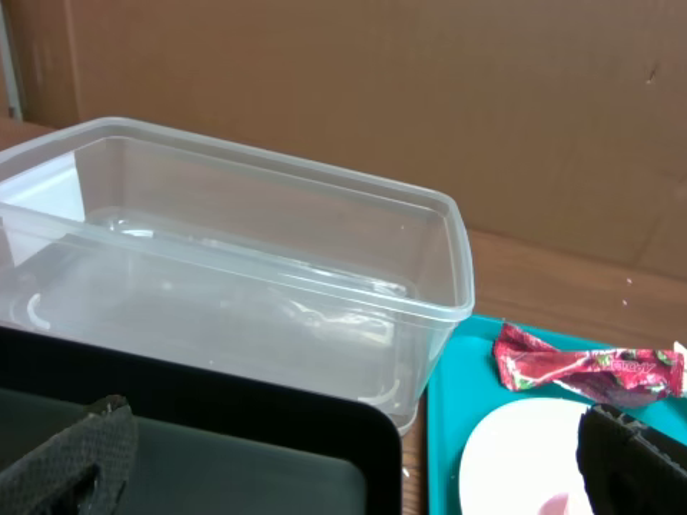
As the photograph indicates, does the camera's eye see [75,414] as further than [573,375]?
No

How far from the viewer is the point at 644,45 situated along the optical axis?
48.1 centimetres

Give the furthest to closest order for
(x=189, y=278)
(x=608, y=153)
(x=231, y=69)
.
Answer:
1. (x=231, y=69)
2. (x=608, y=153)
3. (x=189, y=278)

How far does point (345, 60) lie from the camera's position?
1.799 ft

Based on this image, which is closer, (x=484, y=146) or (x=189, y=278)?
(x=189, y=278)

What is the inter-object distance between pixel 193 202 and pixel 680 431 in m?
0.45

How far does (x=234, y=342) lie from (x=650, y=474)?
0.24m

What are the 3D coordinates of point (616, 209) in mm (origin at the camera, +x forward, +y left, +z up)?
(570, -343, 60)

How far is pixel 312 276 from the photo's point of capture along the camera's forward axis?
0.25 metres

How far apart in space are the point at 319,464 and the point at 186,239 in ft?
0.85

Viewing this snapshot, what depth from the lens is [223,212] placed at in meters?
0.43

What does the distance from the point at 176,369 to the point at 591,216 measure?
0.53 meters

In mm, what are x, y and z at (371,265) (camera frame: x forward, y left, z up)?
(437, -26, -7)

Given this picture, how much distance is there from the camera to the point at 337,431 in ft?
0.88

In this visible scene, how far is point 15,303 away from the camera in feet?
0.99

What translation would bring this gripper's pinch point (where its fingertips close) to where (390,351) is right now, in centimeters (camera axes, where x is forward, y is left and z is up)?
(17.6, -2.5, -2.1)

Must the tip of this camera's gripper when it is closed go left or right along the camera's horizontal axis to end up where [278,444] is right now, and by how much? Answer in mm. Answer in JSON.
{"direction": "left", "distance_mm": 41}

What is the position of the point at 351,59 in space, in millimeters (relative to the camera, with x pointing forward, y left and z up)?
(546, -9, 233)

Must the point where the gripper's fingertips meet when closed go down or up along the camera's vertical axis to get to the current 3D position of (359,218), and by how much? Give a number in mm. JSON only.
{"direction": "up", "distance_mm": 69}

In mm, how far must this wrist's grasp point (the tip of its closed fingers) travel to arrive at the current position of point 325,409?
176

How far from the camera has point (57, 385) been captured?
272mm

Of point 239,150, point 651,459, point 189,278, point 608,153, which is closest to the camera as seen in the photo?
point 651,459

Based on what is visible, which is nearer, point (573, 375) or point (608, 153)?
point (573, 375)

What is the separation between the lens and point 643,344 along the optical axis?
17.77 inches

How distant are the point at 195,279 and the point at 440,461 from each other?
0.18 metres

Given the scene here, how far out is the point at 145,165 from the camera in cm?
42.1

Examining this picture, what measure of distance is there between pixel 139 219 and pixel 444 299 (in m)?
0.30
